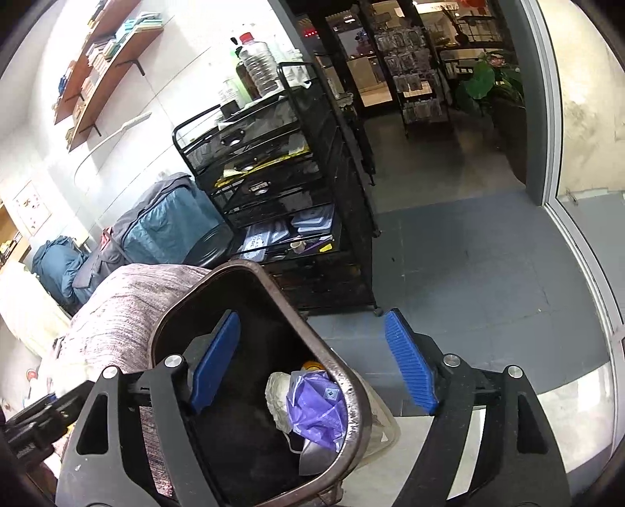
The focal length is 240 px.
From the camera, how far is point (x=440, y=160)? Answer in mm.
1585

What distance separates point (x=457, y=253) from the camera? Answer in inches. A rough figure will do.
37

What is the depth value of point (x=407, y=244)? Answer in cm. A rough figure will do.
110

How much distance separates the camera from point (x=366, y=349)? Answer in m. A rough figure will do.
0.81

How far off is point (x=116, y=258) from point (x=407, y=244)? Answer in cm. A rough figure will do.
129

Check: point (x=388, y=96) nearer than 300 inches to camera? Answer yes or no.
yes

